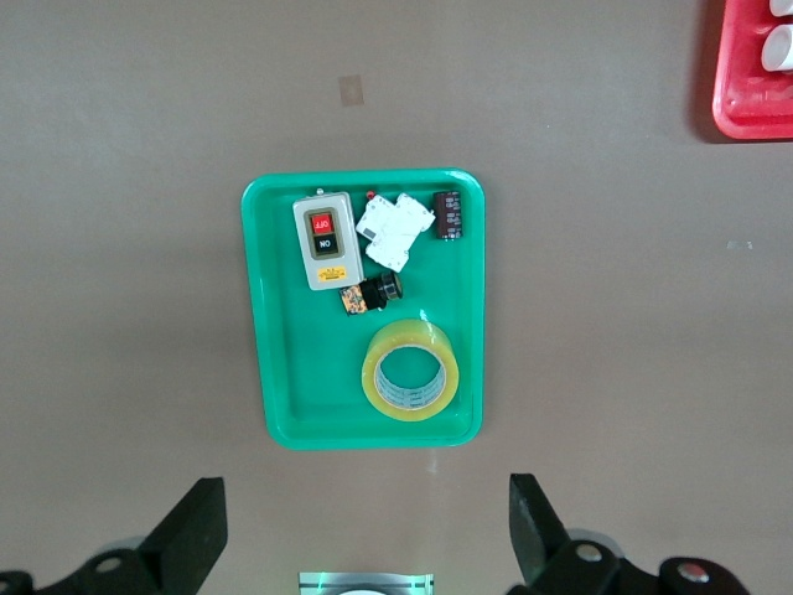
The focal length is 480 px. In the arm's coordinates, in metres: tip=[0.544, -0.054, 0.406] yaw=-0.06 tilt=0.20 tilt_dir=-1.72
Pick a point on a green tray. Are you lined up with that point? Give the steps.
Green tray: pixel (285, 373)
Spot straight below the gripper: (397, 262)
Error right in the picture ≈ -0.141 m
Error up in the picture ≈ -0.143 m
Picture right, in the arm's axes = (cos(yaw), sin(yaw)) = (cos(-0.06), sin(-0.06)) = (0.998, -0.060)
Picture up, in the arm's axes = (-sin(yaw), cos(yaw)) = (0.060, 0.998)
Move = error right · picture right + error up · picture up = -0.141 · (0.998, -0.060) + (-0.143) · (0.060, 0.998) = (-0.149, -0.134) m
New position = tip + move = (0.544, -0.054) + (-0.149, -0.134) = (0.395, -0.188) m
Distance to move = √((-0.149)² + (-0.134)²) = 0.200 m
Lined up (within 0.02 m)? 0.200 ≥ 0.02, so no
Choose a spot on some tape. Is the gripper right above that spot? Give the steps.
Tape: pixel (411, 368)
Spot straight below the gripper: (397, 262)
Error right in the picture ≈ 0.015 m
Error up in the picture ≈ -0.140 m
Picture right, in the arm's axes = (cos(yaw), sin(yaw)) = (cos(-0.06), sin(-0.06)) = (0.998, -0.060)
Picture up, in the arm's axes = (-sin(yaw), cos(yaw)) = (0.060, 0.998)
Move = error right · picture right + error up · picture up = 0.015 · (0.998, -0.060) + (-0.140) · (0.060, 0.998) = (0.007, -0.141) m
New position = tip + move = (0.544, -0.054) + (0.007, -0.141) = (0.551, -0.195) m
Distance to move = √(0.007² + (-0.141)²) = 0.141 m
Lined up (within 0.02 m)? 0.141 ≥ 0.02, so no
